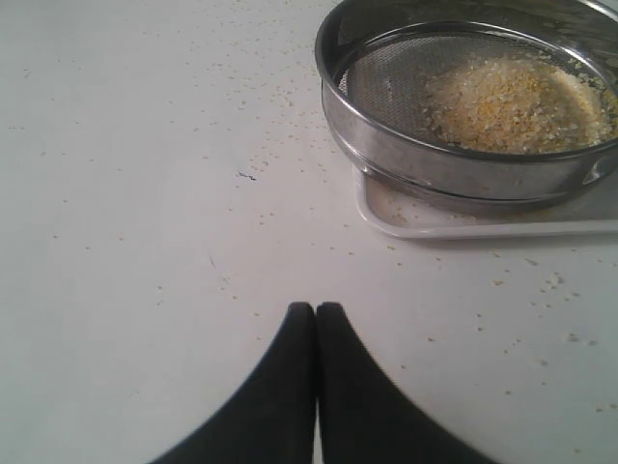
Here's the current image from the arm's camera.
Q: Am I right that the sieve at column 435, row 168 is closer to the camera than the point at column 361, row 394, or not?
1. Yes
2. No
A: 2
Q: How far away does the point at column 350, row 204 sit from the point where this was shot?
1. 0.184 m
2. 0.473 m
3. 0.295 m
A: 3
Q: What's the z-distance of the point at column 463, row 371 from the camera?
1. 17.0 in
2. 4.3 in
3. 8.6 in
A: 3
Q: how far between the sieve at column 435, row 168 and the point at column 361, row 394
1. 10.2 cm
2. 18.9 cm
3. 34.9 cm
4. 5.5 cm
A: 2
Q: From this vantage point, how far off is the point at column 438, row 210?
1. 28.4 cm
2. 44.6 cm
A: 1
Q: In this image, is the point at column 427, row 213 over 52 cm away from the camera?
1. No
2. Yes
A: 1
